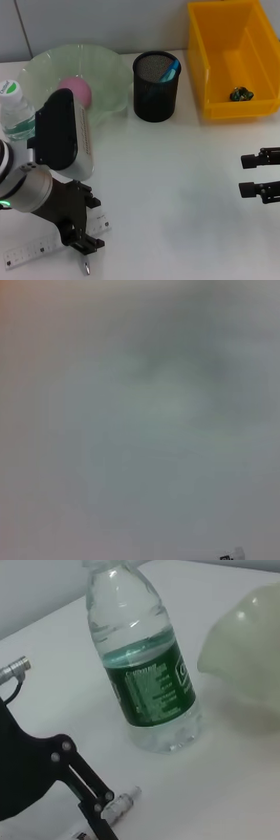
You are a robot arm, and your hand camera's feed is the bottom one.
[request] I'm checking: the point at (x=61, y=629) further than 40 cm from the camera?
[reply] yes
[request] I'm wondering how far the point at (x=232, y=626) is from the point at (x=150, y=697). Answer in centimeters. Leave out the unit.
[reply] 11
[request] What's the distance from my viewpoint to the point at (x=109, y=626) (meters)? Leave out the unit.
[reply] 0.46
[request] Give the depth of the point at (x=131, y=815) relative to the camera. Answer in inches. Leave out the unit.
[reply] 18
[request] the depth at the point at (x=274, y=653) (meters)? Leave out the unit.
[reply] 0.54
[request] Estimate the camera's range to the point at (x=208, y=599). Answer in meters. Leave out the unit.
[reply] 0.75
